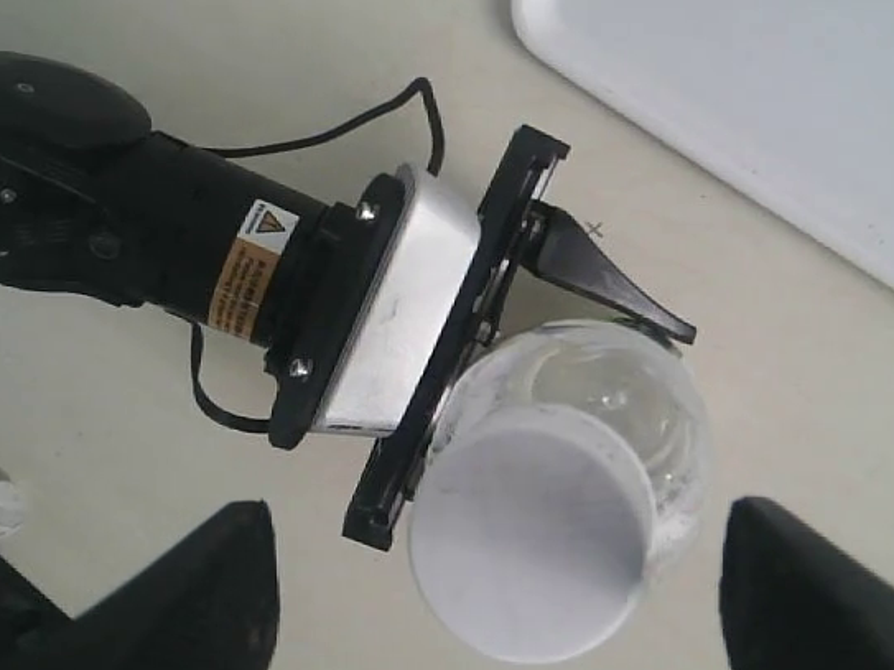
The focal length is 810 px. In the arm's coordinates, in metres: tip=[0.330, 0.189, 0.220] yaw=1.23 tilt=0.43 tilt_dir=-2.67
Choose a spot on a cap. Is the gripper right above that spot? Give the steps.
Cap: pixel (532, 544)
Spot straight below the gripper: (517, 547)
Offset right in the image ≈ 0.002 m
Offset up in the image ≈ 0.001 m
Image right, in the arm's axes = (cos(yaw), sin(yaw)) = (cos(1.23), sin(1.23)) = (0.334, 0.942)
Image up, in the arm's axes = (-sin(yaw), cos(yaw)) = (-0.942, 0.334)
Move = offset right × image right + offset up × image up = 0.002 × (0.334, 0.942) + 0.001 × (-0.942, 0.334) = (0.000, 0.002) m
Target = tip + move = (0.330, 0.189) + (0.000, 0.002) = (0.330, 0.191) m
Length of the move = √(0.000² + 0.002²) = 0.002 m
Lined up (within 0.02 m)? 0.002 < 0.02, so yes
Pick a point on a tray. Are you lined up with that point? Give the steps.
Tray: pixel (825, 119)
Spot straight below the gripper: (517, 547)
Offset right in the image ≈ 0.059 m
Offset up in the image ≈ 0.110 m
Image right, in the arm's axes = (cos(yaw), sin(yaw)) = (cos(1.23), sin(1.23)) = (0.334, 0.942)
Image up, in the arm's axes = (-sin(yaw), cos(yaw)) = (-0.942, 0.334)
Move = offset right × image right + offset up × image up = 0.059 × (0.334, 0.942) + 0.110 × (-0.942, 0.334) = (-0.084, 0.092) m
Target = tip + move = (0.330, 0.189) + (-0.084, 0.092) = (0.246, 0.281) m
Length of the move = √((-0.084)² + 0.092²) = 0.125 m
Lined up (within 0.02 m)? 0.125 ≥ 0.02, so no
